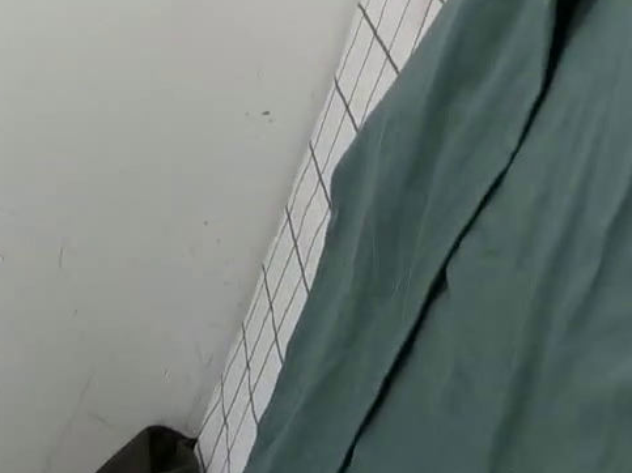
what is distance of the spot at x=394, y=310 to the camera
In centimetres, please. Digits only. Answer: 54.5
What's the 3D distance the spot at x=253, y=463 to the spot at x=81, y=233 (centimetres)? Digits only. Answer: 21.7
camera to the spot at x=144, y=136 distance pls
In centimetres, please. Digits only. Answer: 79.7
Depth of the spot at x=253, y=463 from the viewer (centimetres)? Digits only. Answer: 71.0
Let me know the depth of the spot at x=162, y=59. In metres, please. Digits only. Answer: 0.776
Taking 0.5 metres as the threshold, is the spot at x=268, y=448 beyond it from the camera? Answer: Yes
